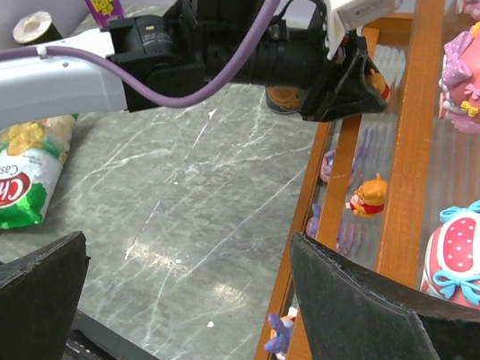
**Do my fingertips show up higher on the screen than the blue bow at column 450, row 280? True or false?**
True

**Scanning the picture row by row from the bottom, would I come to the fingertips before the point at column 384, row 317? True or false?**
False

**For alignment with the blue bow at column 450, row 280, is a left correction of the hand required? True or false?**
False

